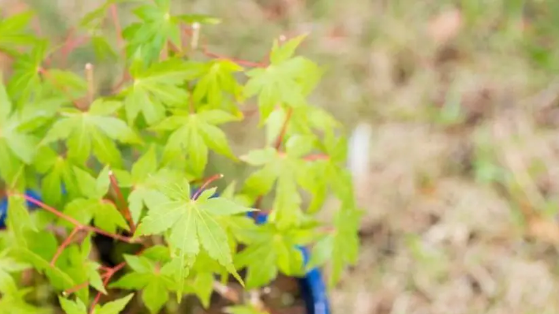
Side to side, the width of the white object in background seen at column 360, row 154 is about 1.3 cm.
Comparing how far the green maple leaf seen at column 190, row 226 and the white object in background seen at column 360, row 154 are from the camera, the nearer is the green maple leaf.
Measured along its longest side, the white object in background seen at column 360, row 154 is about 4.2 cm.
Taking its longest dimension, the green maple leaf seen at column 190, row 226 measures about 4.7 cm.
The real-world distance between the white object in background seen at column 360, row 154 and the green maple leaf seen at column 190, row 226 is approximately 29.3 cm.
